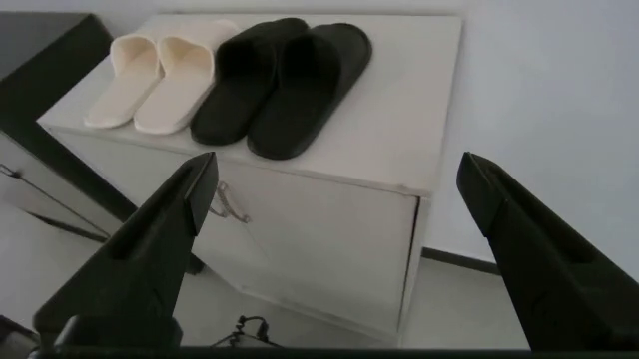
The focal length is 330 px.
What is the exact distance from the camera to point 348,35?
382mm

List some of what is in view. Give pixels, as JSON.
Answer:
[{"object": "black slippers", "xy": [280, 85]}]

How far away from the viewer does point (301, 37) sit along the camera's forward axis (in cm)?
36.4

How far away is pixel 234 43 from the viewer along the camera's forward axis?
15.27 inches

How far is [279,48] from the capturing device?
37.0 centimetres

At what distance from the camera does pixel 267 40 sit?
14.78 inches
